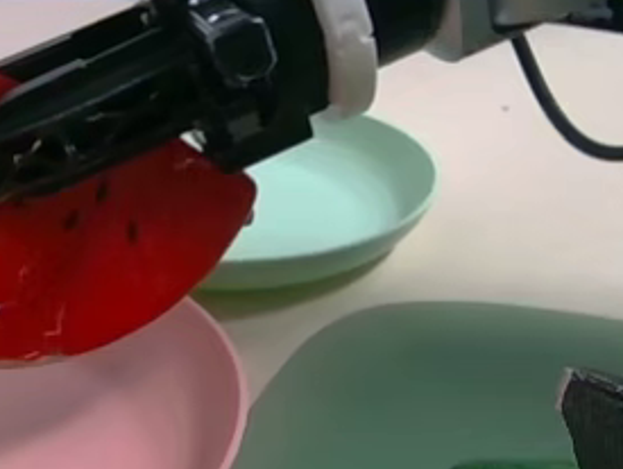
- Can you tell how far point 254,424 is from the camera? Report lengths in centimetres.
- 27.7 cm
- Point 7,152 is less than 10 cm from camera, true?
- no
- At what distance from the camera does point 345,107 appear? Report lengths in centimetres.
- 24.1 cm
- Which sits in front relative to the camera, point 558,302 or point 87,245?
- point 87,245
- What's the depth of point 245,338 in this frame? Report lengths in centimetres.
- 32.8 cm
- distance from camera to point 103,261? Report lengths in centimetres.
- 25.7 cm
